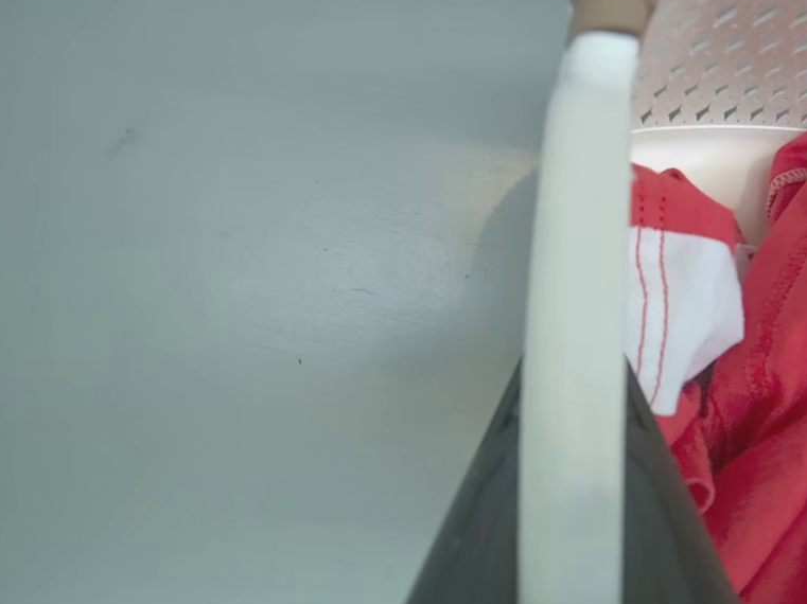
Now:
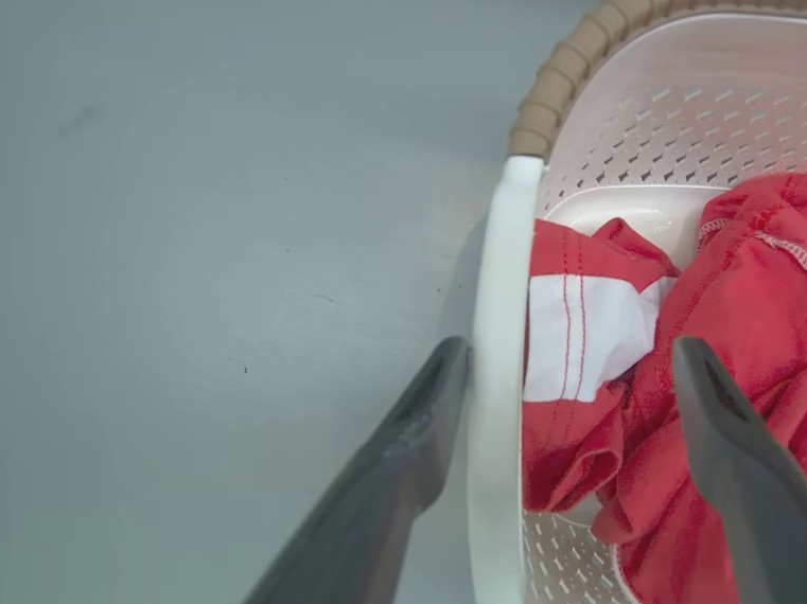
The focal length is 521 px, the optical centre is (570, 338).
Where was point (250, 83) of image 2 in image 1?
[206, 21]
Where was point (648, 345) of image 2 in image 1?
[738, 334]
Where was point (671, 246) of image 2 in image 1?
[734, 206]
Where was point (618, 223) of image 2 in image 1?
[675, 174]
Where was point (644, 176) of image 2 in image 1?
[700, 113]
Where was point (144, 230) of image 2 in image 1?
[93, 214]
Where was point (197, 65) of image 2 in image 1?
[139, 3]
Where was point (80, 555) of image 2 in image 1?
[59, 599]
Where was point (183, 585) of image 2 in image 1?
out of view
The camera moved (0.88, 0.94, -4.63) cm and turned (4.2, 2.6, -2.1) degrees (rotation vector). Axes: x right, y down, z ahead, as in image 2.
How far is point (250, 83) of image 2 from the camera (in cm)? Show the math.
Same point in image 1: (206, 21)
Lens distortion: too large to triangulate
Estimated depth ≈ 22.7 cm
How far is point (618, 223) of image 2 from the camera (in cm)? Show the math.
Same point in image 1: (675, 174)
Lens distortion: small
Corrected for the turn = (675, 174) rotated by (-4.2, -2.6, 2.1) degrees = (654, 220)
Shift in x = 654 - 618 = 36 px
Pixels from centre = 654 - 570 = 84 px
Depth = (focal length × move right - pixels from centre × move ahead) / shift = (521 × 0.88 - 84 × (-4.63)) / 36 = (458.48 - (-388.92)) / 36 = 847.4 / 36 = 23.5 cm
